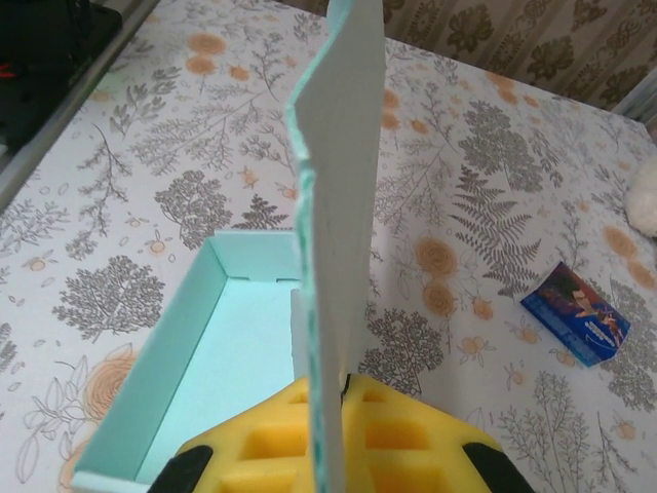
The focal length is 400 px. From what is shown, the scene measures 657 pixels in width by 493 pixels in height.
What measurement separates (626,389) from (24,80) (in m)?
0.551

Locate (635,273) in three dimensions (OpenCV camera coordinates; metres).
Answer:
(0.315, 0.028, 0.410)

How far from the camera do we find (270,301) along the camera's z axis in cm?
25.5

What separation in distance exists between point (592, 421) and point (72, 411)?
1.151 feet

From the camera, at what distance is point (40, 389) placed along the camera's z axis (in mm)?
217

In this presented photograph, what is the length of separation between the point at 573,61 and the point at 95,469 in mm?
763

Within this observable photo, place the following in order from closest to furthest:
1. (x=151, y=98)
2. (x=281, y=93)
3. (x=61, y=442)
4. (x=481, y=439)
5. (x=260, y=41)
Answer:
(x=481, y=439) → (x=61, y=442) → (x=151, y=98) → (x=281, y=93) → (x=260, y=41)

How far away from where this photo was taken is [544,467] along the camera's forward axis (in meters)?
0.269

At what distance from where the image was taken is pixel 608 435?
0.971ft

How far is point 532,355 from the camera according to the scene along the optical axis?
318mm

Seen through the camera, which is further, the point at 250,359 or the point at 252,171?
the point at 252,171

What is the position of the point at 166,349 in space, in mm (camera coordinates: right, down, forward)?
(-85, 53, 206)

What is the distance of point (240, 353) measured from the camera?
0.744 feet

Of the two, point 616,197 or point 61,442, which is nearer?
point 61,442

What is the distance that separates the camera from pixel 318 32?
1.660 ft

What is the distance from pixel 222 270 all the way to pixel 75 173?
145mm

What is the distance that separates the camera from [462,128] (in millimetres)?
472
